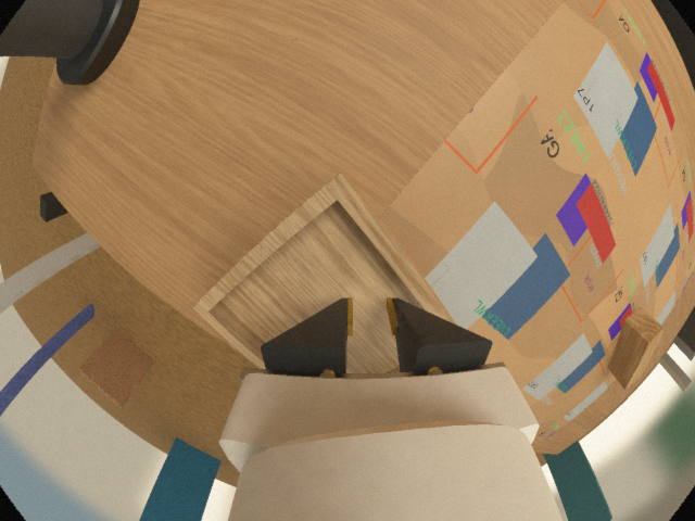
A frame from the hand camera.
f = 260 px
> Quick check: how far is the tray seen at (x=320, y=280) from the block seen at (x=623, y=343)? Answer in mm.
Straight line: 330mm.
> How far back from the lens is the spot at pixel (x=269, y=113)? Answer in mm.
I'd estimate 108mm.
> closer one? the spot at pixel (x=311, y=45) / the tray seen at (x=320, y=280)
The spot at pixel (x=311, y=45) is closest.
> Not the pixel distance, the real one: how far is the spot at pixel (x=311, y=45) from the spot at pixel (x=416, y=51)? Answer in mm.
51mm or so.
